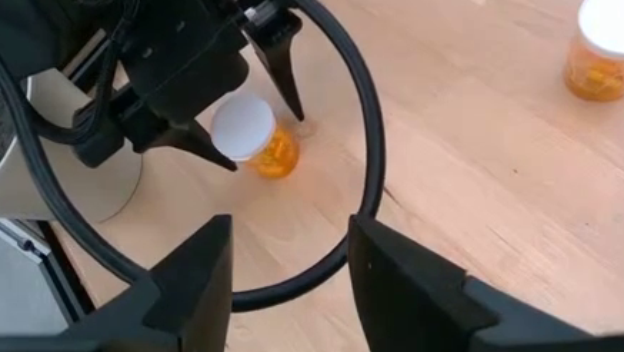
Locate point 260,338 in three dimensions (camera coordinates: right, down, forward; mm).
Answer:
(-36, 111, 317)

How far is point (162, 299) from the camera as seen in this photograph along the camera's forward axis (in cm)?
6.6

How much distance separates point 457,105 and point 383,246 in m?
0.256

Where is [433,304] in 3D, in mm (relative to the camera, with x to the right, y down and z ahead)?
(17, 18, 69)

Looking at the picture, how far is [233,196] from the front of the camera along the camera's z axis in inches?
14.03

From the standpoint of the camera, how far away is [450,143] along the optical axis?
318 mm

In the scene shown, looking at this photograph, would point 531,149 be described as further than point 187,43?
Yes

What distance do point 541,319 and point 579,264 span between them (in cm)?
24.3

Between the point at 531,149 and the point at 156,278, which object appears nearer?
the point at 156,278

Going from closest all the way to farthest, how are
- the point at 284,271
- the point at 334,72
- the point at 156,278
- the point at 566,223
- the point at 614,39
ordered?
1. the point at 156,278
2. the point at 614,39
3. the point at 566,223
4. the point at 284,271
5. the point at 334,72

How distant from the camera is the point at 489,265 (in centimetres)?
28.9

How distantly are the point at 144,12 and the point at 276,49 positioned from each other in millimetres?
86

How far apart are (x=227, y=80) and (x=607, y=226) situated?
8.88 inches

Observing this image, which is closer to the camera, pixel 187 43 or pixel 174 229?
pixel 187 43

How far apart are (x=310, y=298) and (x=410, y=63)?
18.1cm

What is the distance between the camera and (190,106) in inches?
8.84

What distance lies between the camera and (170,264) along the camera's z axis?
0.257 feet

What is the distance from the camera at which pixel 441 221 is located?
30.5 cm

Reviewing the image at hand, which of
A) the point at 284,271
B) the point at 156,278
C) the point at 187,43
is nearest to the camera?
the point at 156,278

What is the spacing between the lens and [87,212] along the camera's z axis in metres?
0.364

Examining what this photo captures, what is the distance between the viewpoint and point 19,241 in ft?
1.326

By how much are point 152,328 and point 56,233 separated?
410mm

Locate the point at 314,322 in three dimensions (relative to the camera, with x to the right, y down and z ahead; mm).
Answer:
(1, 96, 310)
